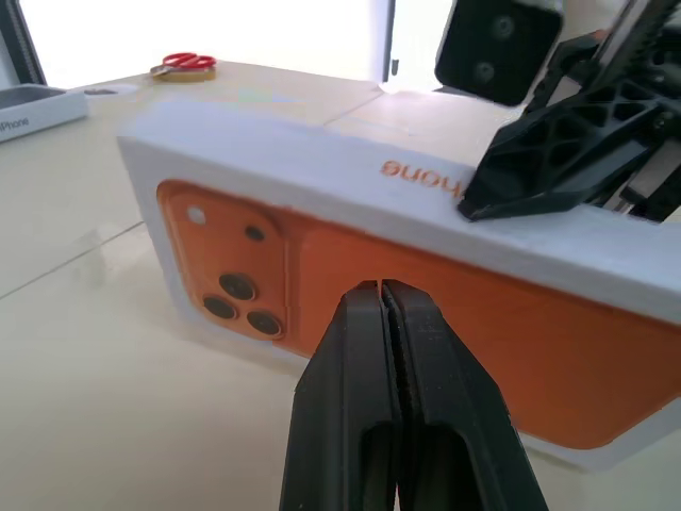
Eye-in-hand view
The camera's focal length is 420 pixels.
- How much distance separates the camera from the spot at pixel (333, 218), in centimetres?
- 12.1 cm
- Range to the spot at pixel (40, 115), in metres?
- 0.462 m
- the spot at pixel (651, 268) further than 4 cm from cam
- Yes
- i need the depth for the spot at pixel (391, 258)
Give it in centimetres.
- 12.4 cm
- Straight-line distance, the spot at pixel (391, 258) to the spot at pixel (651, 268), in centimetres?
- 6.6 cm
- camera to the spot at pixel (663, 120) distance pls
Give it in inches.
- 4.7 in
